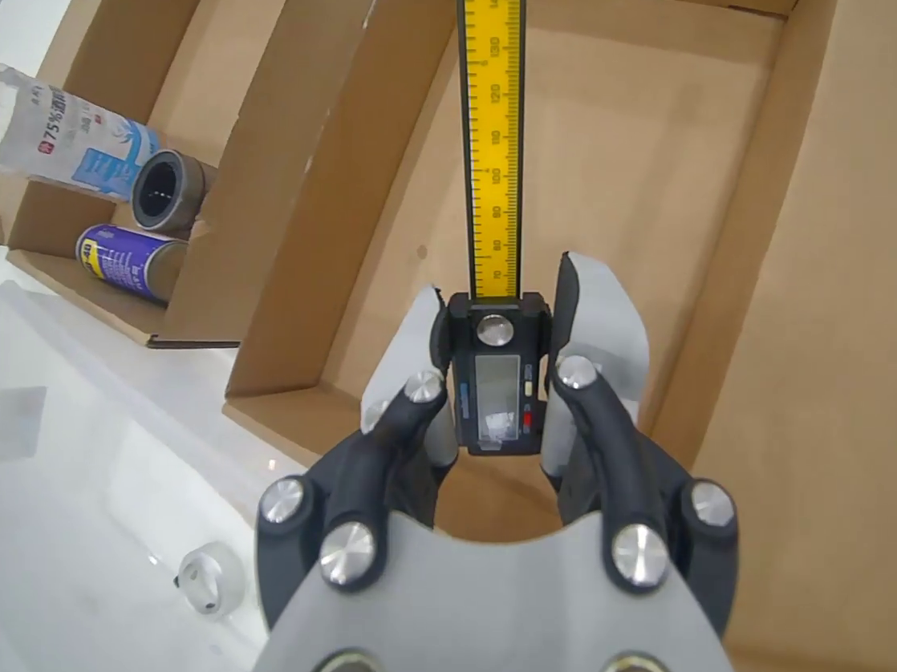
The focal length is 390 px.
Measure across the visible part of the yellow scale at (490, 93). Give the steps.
Real size ≈ 1.5 cm
Edge pixels: (463, 93), (522, 93)
Size in pixels = 522 - 463 = 59 px
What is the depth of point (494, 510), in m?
0.183
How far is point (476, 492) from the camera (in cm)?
19.3
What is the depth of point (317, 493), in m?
0.069
